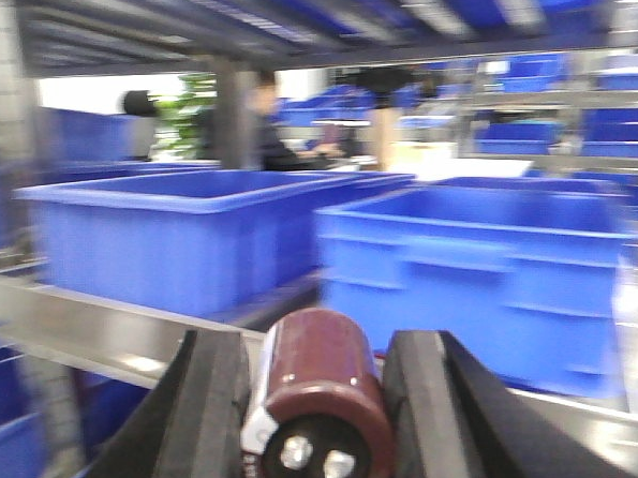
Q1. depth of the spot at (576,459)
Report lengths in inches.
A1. About 2.8 inches.

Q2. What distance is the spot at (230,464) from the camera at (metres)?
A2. It's 0.081 metres away.

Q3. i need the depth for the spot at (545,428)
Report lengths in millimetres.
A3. The camera is 80 millimetres from the spot at (545,428).

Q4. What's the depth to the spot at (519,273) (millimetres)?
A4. Looks like 499 millimetres.

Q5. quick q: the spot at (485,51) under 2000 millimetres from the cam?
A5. yep

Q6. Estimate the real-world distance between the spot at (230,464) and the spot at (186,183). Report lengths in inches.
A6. Around 39.7 inches, point to point.

